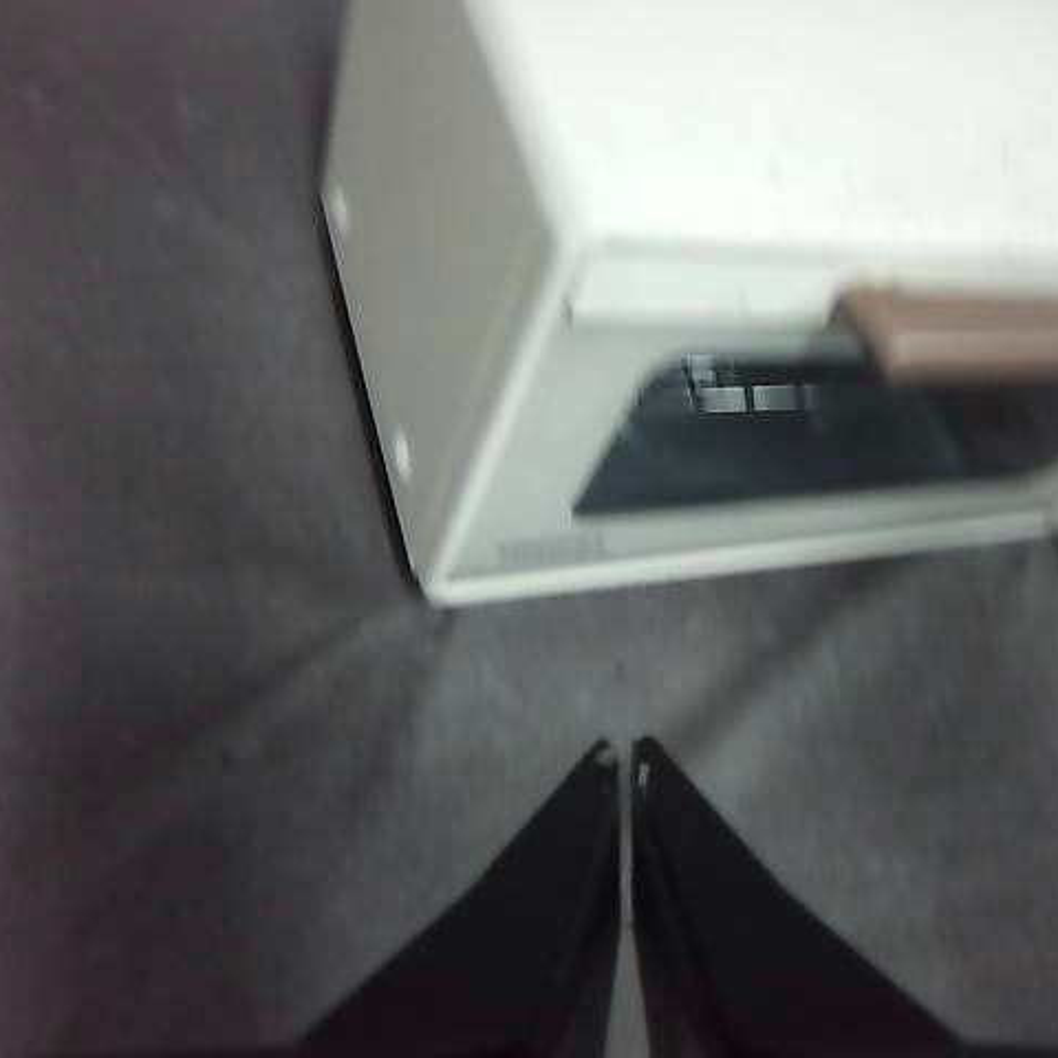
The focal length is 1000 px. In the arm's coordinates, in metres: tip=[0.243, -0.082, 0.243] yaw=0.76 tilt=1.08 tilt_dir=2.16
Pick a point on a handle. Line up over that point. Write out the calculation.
Handle: at (922, 336)
Going straight down, the gripper lands: below the picture
Gap right in the picture ≈ 0.085 m
Gap up in the picture ≈ 0.136 m
Picture right, in the arm's axes = (cos(yaw), sin(yaw)) = (cos(0.76), sin(0.76)) = (0.725, 0.689)
Picture up, in the arm's axes = (-sin(yaw), cos(yaw)) = (-0.689, 0.725)
Move = gap right × picture right + gap up × picture up = 0.085 × (0.725, 0.689) + 0.136 × (-0.689, 0.725) = (-0.032, 0.157) m
Goal = tip + move = (0.243, -0.082) + (-0.032, 0.157) = (0.211, 0.075) m
Length of the move = √((-0.032)² + 0.157²) = 0.160 m
Already lined up (within 0.02 m)? 0.160 ≥ 0.02, so no
